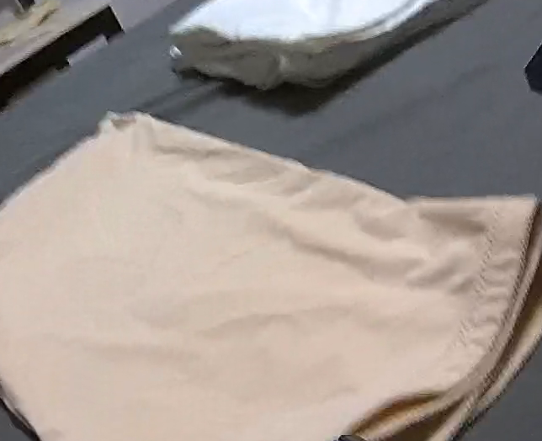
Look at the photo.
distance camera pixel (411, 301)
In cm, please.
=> Approx. 27.7 cm
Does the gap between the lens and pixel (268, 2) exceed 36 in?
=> Nope
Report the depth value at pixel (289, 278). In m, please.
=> Approx. 0.324 m
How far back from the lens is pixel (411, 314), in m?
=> Approx. 0.271 m
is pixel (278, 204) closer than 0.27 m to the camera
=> Nope
